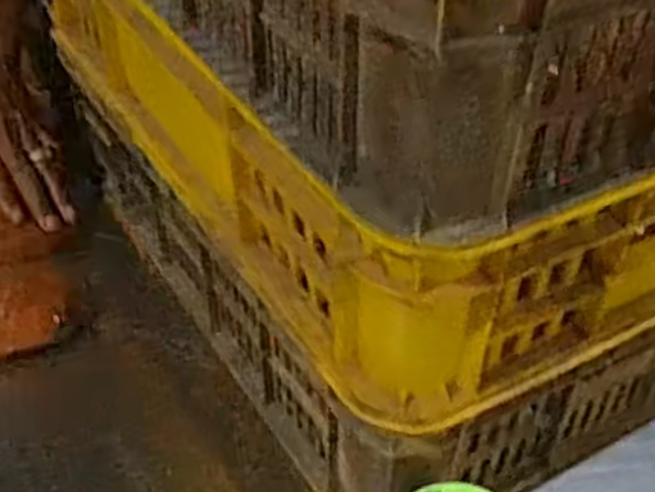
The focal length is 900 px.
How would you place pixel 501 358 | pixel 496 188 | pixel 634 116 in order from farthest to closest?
pixel 501 358, pixel 634 116, pixel 496 188

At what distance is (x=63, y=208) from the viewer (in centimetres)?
85.3

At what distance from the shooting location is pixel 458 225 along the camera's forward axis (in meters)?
0.431

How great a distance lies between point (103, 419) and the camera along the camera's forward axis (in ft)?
2.376

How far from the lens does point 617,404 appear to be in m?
0.682

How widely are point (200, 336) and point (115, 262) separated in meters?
0.112

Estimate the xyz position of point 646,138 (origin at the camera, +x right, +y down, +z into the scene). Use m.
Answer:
(0.175, -0.059, 0.486)

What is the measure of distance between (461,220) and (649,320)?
0.830 ft

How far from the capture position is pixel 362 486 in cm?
61.7

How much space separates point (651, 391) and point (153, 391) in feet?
1.327

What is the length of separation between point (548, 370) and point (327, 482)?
0.179 m

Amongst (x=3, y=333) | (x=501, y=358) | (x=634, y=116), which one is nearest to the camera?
(x=634, y=116)

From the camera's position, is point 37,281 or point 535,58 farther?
point 37,281

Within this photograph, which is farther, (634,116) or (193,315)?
(193,315)

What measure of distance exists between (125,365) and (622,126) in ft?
1.519

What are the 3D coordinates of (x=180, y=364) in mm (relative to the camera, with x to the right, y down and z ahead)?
(-122, 99, 765)

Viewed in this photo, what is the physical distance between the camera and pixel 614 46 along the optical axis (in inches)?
16.90

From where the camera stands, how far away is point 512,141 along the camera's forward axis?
413 mm

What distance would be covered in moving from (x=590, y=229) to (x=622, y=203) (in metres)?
0.025

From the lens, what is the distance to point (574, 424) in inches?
26.06

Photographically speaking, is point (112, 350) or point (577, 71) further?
point (112, 350)

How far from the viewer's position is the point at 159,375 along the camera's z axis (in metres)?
0.759

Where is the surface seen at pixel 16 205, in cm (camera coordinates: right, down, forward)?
(-28.0, -3.6, 83.9)
